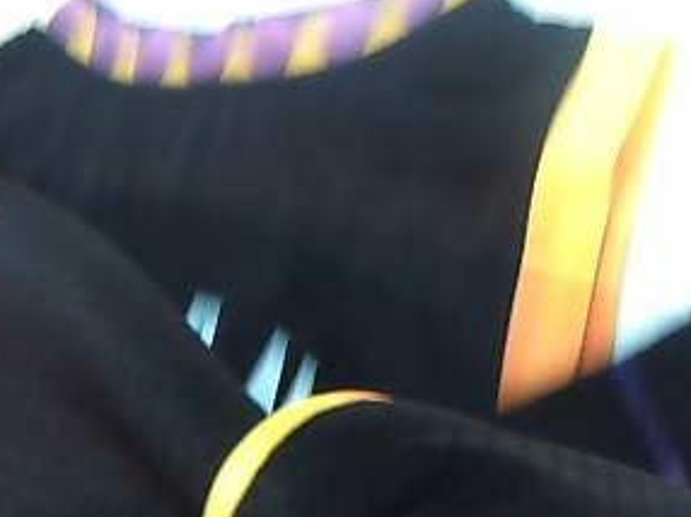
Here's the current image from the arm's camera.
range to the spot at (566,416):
234 millimetres
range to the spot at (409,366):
263 millimetres
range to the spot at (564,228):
255 millimetres
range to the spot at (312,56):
332 millimetres
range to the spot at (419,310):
263 millimetres
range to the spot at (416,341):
263 millimetres
